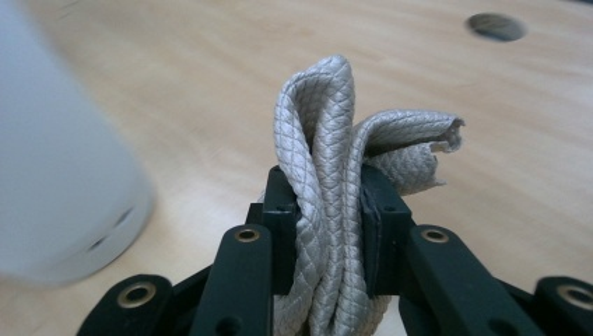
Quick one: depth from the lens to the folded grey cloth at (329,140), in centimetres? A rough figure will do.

9 centimetres.

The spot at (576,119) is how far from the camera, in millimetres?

Looks like 206 millimetres.

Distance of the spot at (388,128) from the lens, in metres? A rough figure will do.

Depth: 0.09 metres.

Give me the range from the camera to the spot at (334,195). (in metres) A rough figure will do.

The spot at (334,195) sits about 0.09 metres away.

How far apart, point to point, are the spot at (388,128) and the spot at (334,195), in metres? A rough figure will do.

Estimated: 0.03 metres.

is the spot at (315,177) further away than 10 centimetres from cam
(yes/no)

No.

